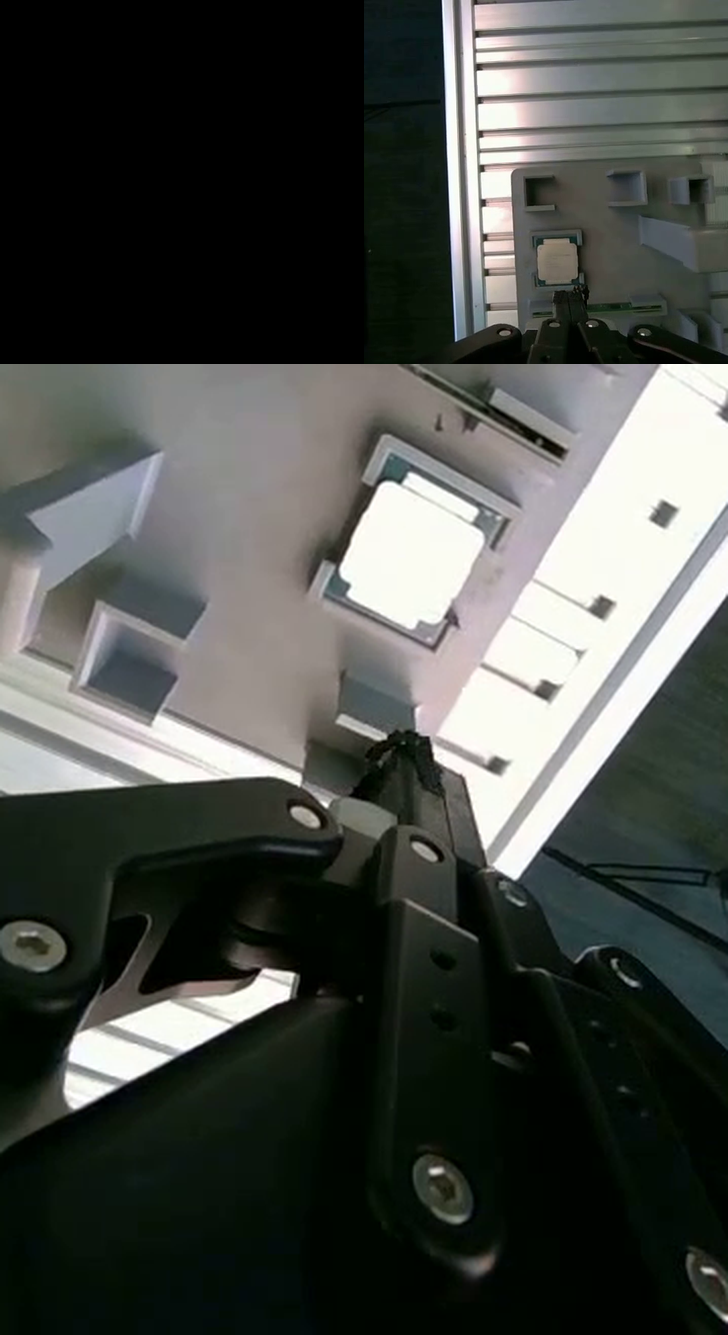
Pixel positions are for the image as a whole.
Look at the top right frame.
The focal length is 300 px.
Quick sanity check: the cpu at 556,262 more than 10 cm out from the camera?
yep
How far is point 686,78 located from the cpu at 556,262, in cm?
25.8 cm
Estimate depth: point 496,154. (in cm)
35.0 cm
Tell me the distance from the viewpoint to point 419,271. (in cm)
114.7 cm
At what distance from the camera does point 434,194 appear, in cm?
116.5 cm
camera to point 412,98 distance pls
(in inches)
47.0 in
